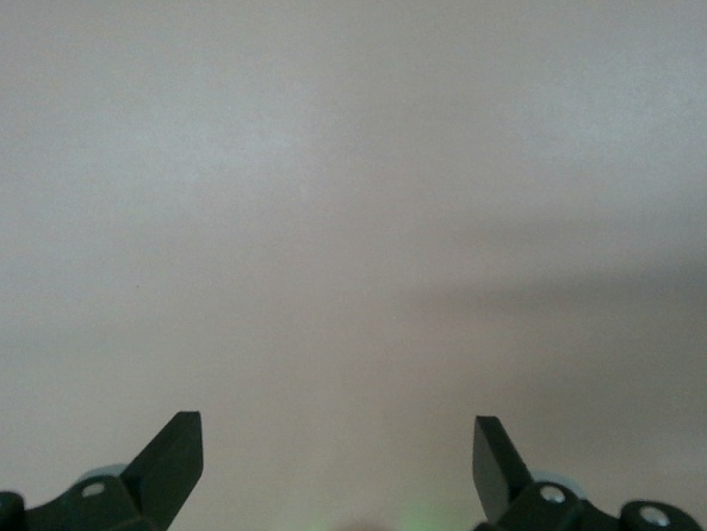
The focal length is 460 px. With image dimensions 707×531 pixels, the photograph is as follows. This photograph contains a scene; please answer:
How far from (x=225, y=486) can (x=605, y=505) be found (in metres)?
0.557

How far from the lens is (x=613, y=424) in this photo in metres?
0.637

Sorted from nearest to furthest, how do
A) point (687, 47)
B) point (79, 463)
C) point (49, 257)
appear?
point (687, 47) < point (49, 257) < point (79, 463)

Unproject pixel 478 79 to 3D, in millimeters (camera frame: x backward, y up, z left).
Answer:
(-568, 231, -156)

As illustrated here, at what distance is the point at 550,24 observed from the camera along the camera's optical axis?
553 millimetres

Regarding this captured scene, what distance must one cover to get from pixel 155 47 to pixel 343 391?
51.1cm

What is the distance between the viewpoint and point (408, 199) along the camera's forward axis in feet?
1.963

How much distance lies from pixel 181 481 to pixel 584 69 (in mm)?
621

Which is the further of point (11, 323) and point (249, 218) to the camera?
point (11, 323)

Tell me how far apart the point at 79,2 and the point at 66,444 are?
60.0 cm

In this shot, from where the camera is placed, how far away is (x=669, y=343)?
0.613 m

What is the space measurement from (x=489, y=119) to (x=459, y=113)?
38mm

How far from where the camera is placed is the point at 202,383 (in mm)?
656

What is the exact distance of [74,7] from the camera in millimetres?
577

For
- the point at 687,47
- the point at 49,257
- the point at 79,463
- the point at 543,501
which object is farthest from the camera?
the point at 79,463

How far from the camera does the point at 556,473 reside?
65.3 cm

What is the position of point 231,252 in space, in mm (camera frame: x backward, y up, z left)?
(-621, 17, 162)

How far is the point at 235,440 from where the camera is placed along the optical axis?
2.195 ft

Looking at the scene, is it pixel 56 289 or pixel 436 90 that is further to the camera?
pixel 56 289

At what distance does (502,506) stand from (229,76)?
1.918 feet

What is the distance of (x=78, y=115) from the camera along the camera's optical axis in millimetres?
599

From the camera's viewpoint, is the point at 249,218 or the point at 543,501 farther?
the point at 249,218

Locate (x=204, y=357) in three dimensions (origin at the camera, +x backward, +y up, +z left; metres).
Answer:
(-0.649, -0.128, 0.207)
